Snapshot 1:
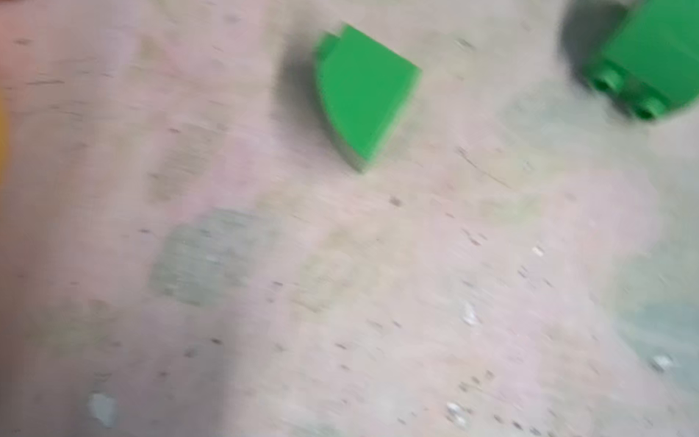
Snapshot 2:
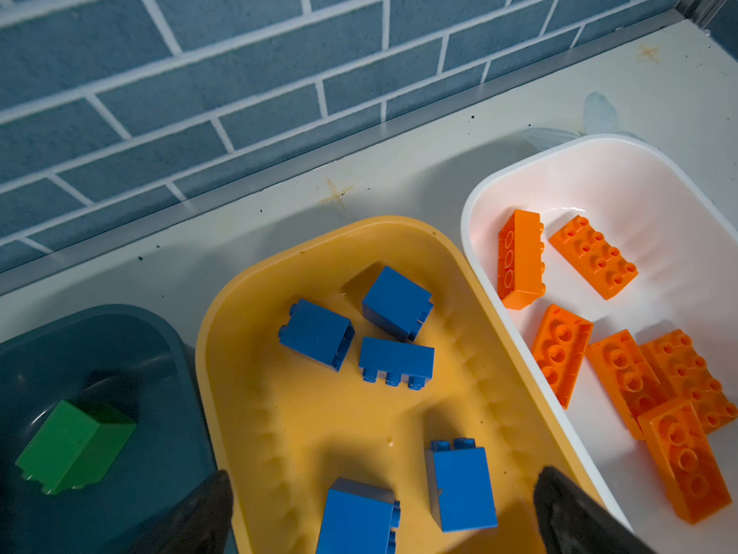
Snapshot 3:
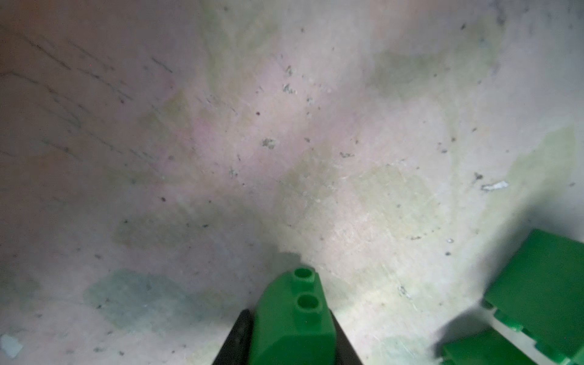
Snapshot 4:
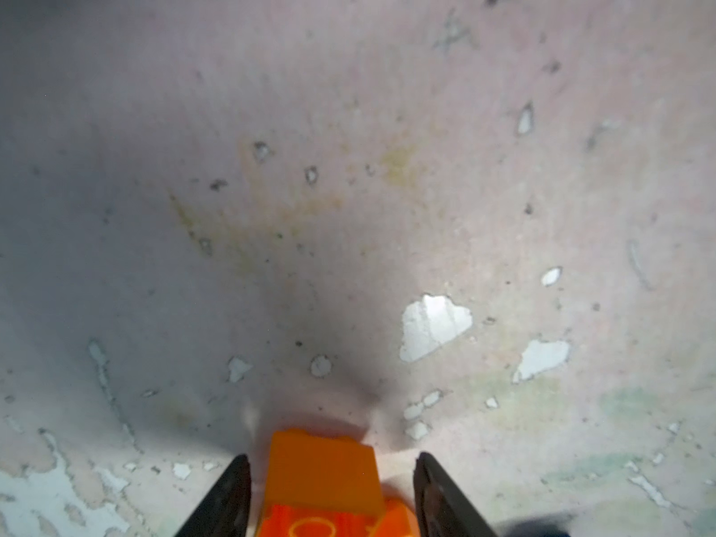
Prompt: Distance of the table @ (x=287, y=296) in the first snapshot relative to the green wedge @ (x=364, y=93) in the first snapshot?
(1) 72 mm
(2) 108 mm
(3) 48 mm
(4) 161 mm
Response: 1

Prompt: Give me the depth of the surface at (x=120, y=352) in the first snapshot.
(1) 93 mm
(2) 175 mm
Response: 2

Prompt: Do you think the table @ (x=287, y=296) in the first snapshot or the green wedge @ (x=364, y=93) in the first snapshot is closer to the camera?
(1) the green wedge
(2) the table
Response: 1

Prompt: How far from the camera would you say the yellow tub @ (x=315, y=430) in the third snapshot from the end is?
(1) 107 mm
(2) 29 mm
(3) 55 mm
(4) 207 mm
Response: 4

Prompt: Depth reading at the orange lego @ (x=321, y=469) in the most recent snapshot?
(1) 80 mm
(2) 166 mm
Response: 1

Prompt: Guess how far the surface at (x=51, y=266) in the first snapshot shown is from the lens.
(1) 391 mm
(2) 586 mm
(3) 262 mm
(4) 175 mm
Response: 4

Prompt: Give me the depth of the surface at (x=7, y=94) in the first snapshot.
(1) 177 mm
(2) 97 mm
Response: 1

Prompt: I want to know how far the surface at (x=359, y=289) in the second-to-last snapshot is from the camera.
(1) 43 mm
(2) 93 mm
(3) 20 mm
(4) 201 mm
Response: 2

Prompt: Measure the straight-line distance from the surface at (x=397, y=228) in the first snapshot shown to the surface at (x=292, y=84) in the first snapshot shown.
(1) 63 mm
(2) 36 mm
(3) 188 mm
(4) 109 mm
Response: 1

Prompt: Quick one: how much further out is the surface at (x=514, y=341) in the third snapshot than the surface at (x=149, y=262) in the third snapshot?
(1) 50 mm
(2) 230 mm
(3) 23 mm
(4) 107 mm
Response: 3

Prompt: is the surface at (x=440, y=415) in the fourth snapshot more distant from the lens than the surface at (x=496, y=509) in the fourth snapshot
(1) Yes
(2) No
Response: 2

